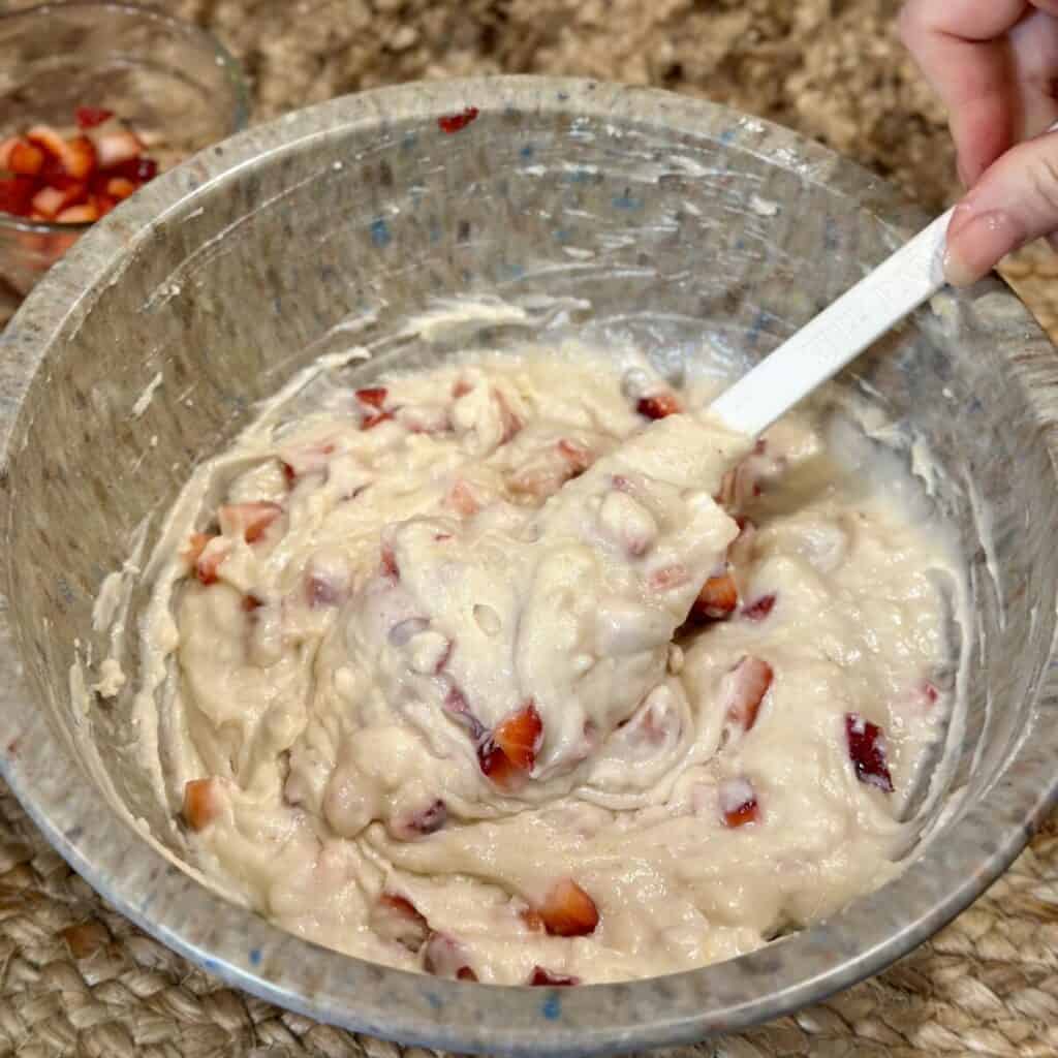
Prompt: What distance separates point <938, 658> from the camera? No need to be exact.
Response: The camera is 22 inches from point <938, 658>.

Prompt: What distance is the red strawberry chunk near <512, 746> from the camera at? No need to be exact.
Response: The depth is 20 inches.

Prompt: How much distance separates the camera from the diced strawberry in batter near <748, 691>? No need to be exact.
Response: It's 21 inches away.

